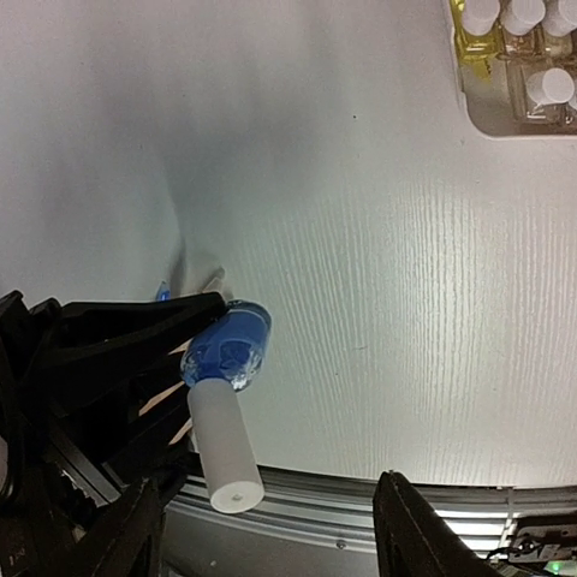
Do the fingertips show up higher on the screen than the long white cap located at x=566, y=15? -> No.
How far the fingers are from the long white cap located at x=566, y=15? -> About 8 in from the long white cap located at x=566, y=15.
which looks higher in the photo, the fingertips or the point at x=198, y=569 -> The fingertips are higher in the photo.
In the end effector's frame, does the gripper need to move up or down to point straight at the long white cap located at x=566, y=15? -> For pointing at the long white cap located at x=566, y=15, the required vertical shift in gripper coordinates is up.
